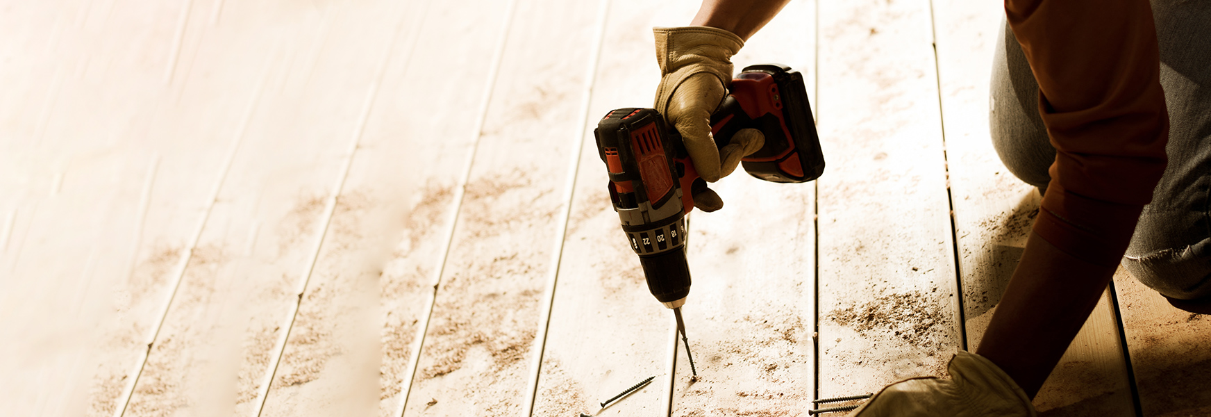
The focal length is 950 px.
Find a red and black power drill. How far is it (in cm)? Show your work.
Location: (673, 174)
Edges: (625, 232), (802, 81)
Size in pixels = sqrt((802 - 625)**2 + (232 - 81)**2) = 233 px
Actual size ~ 20.2 cm
Depth = focal length * actual size / size in pixels = 950 * 20.2 / 233 = 82.4 cm
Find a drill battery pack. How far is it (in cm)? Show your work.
Location: (775, 121)
Edges: (744, 69), (804, 181)
Size in pixels = sqrt((804 - 744)**2 + (181 - 69)**2) = 127 px
Actual size ~ 12.3 cm
Depth = focal length * actual size / size in pixels = 950 * 12.3 / 127 = 92.0 cm
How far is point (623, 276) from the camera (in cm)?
106.3
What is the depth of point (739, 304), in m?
0.990
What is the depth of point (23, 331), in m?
1.279
